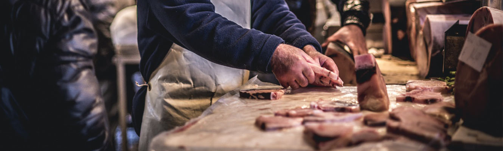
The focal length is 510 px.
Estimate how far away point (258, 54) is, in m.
1.862
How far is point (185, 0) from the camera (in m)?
1.919
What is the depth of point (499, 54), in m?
1.367
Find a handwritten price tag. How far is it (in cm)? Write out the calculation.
Location: (475, 51)
Edge pixels: (474, 68), (475, 35)
Apparent span = sqrt((475 - 474)^2 + (68 - 35)^2) = 33 px
Real span ≈ 9.5 cm
Distance = focal length * real span / apparent span = 510 * 9.5 / 33 = 146.8 cm
